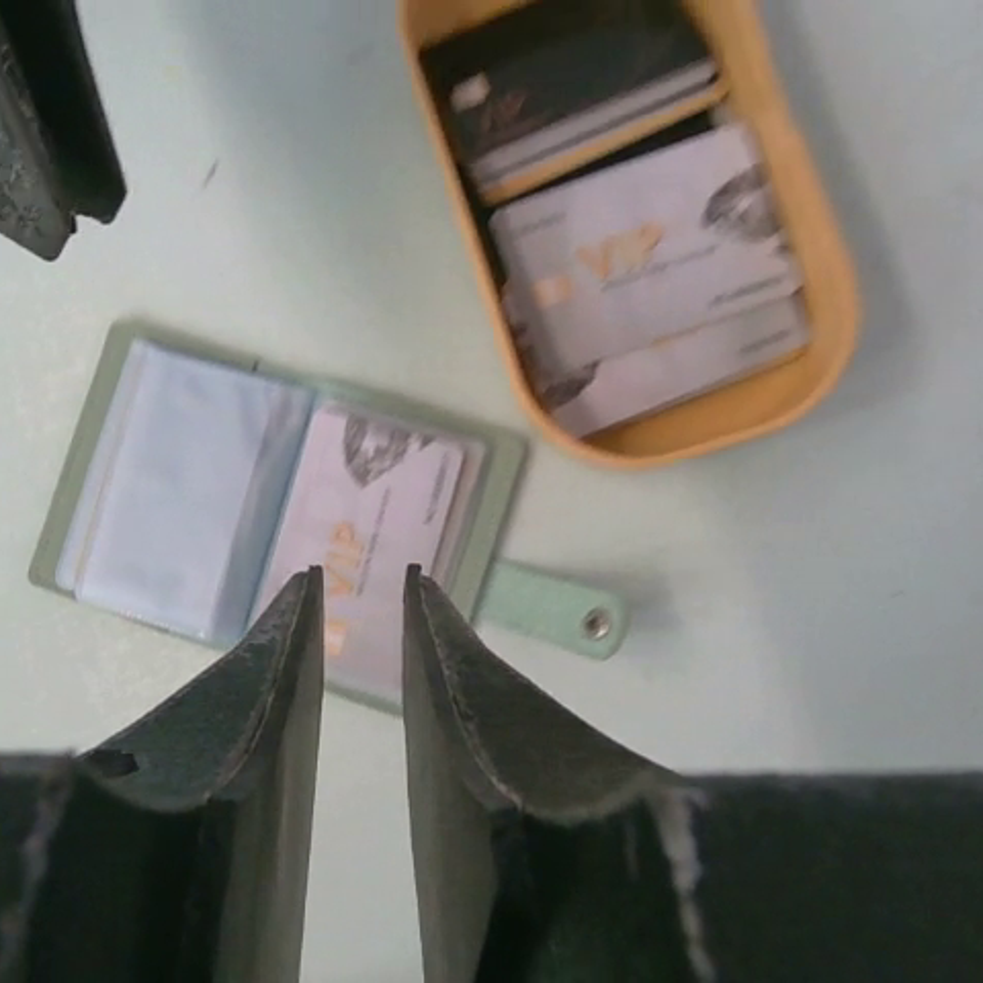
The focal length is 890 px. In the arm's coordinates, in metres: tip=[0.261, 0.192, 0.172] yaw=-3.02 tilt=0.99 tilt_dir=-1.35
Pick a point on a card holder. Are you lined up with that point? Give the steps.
Card holder: at (250, 472)
Going straight down, the gripper lands at: (433, 583)
Error right in the picture ≈ -0.063 m
Error up in the picture ≈ 0.040 m
Picture right, in the arm's axes = (cos(yaw), sin(yaw)) = (cos(-3.02), sin(-3.02)) = (-0.993, -0.121)
Picture up, in the arm's axes = (-sin(yaw), cos(yaw)) = (0.121, -0.993)
Move = error right · picture right + error up · picture up = -0.063 · (-0.993, -0.121) + 0.040 · (0.121, -0.993) = (0.067, -0.032) m
Goal = tip + move = (0.261, 0.192) + (0.067, -0.032) = (0.328, 0.160) m
Length of the move = √(0.067² + (-0.032)²) = 0.074 m
Lined up (within 0.02 m)? 0.074 ≥ 0.02, so no
